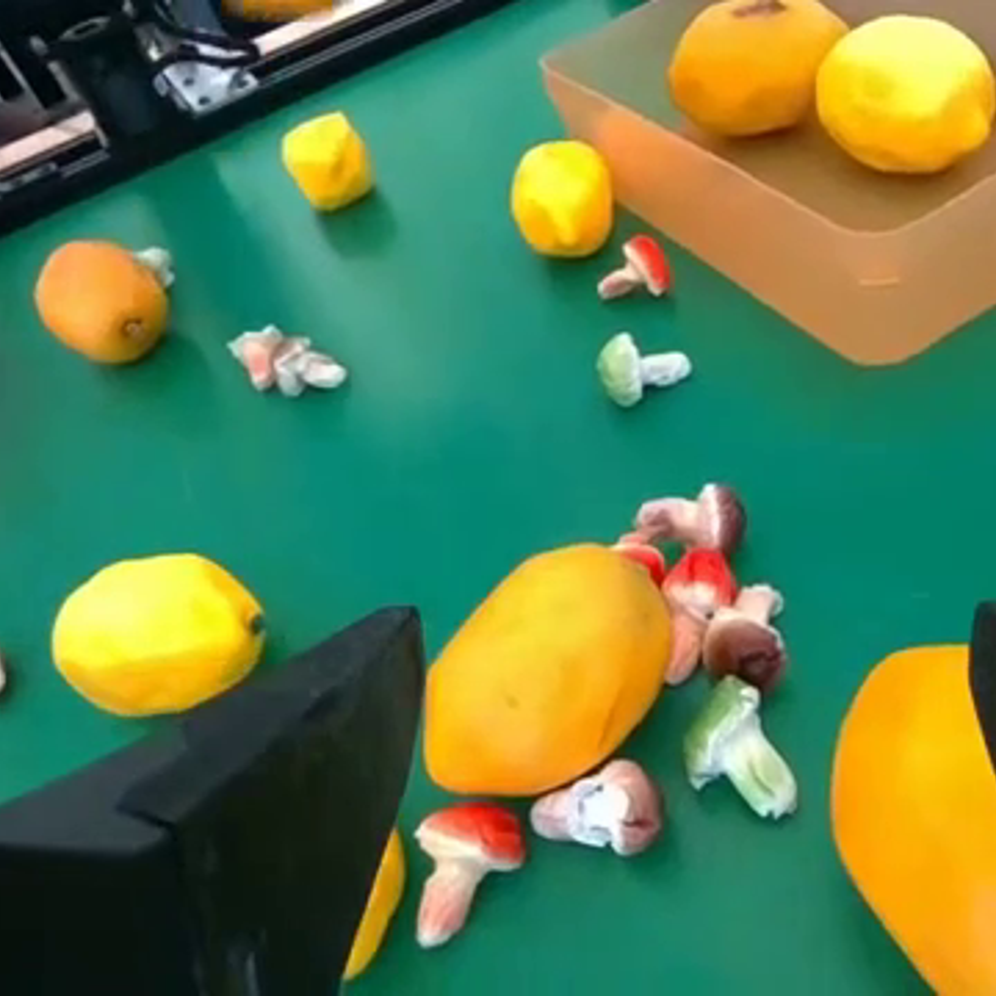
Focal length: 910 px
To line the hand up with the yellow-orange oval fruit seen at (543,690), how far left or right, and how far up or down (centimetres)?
To face the yellow-orange oval fruit seen at (543,690) head-on, the hand should translate 3.0 centimetres left and 7.3 centimetres down.
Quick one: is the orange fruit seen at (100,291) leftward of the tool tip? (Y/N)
Y
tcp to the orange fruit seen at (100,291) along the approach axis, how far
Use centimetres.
Moving straight along its axis, the tool tip reaches the level of the orange fruit seen at (100,291) after 35.2 centimetres.
